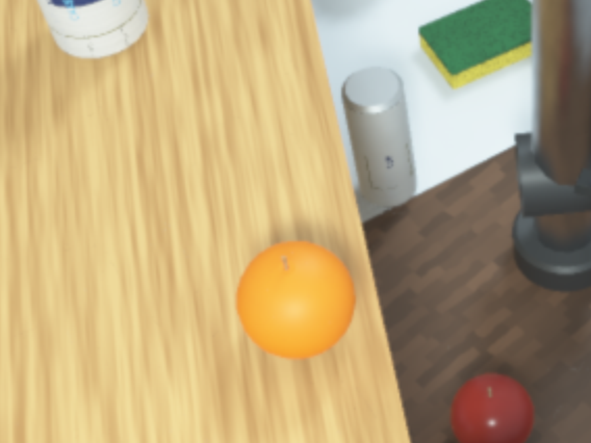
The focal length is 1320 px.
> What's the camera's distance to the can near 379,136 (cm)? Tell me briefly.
111.4 cm or so.
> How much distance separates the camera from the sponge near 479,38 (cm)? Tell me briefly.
Roughly 127.1 cm.
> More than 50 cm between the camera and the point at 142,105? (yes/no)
Yes.
